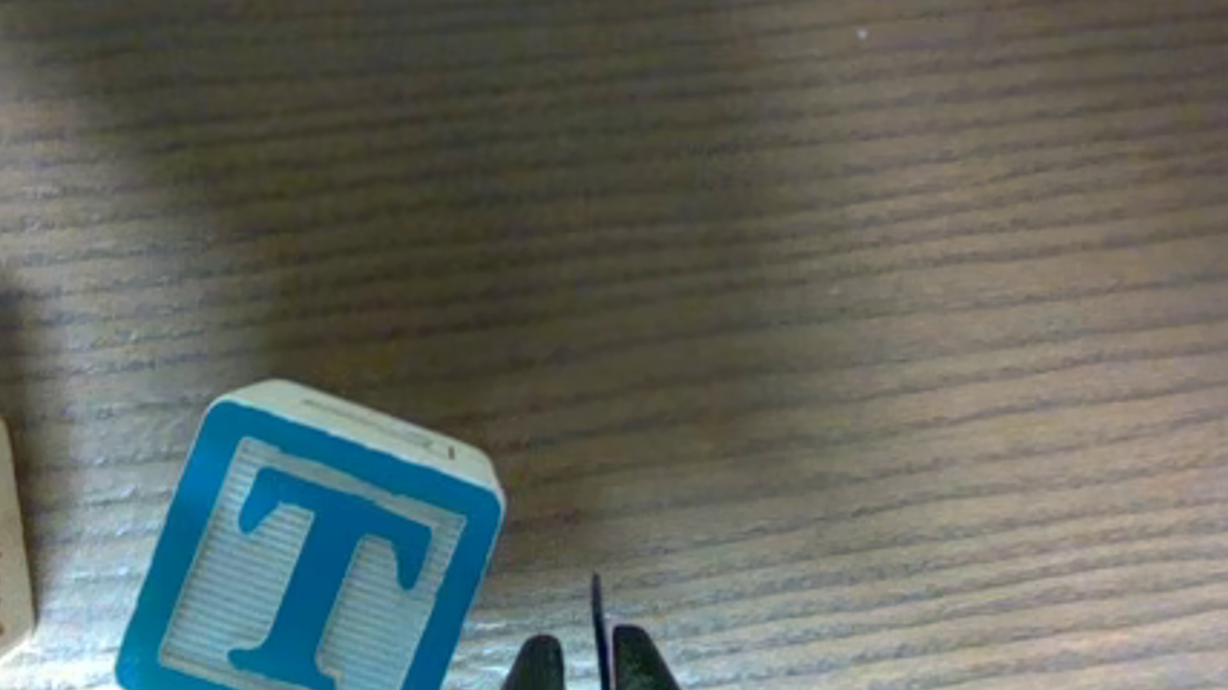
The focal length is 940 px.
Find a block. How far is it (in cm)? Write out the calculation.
Location: (335, 513)
Edge pixels: (165, 521), (461, 623)
Size in the image = √((461 - 165)² + (623 - 521)²) = 313 px
Physical size ≈ 2.9 cm
Depth = focal length · physical size / size in the image = 940 · 2.9 / 313 = 8.7 cm
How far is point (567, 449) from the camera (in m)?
0.122
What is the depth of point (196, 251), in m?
0.115
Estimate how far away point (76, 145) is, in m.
0.113
